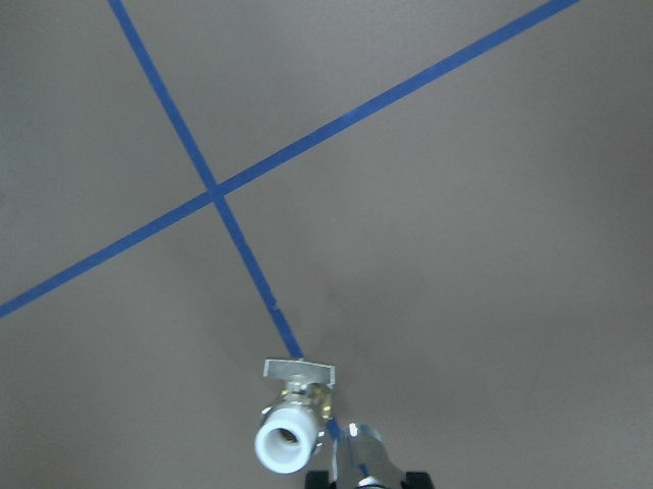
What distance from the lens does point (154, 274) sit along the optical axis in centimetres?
38.7

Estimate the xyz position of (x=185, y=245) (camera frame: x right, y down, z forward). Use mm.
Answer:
(-115, 2, 381)

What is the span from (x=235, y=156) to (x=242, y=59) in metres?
0.075

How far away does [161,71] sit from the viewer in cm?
37.6

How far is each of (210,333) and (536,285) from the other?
0.829ft

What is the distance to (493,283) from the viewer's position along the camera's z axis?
0.345 meters

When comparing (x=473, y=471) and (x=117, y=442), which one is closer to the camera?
(x=473, y=471)

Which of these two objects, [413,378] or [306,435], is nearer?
[306,435]

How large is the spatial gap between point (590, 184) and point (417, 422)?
21.4cm

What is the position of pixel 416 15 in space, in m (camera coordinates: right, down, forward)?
(0.066, -0.166, 0.343)

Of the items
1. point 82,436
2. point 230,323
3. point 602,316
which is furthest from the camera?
point 82,436

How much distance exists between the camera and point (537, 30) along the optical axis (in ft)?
1.084

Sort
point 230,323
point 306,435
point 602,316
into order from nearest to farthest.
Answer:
1. point 306,435
2. point 602,316
3. point 230,323

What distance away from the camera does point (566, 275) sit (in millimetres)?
336

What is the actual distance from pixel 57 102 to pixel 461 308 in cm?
36.7

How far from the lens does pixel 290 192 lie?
36.5cm

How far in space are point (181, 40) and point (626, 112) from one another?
1.095 ft

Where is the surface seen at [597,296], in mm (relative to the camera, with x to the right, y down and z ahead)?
(192, 39, 334)

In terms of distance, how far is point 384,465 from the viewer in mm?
158

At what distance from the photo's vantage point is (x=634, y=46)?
1.053 feet

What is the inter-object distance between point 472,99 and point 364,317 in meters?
0.180

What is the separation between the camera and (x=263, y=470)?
381 mm

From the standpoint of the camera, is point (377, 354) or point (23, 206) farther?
point (23, 206)
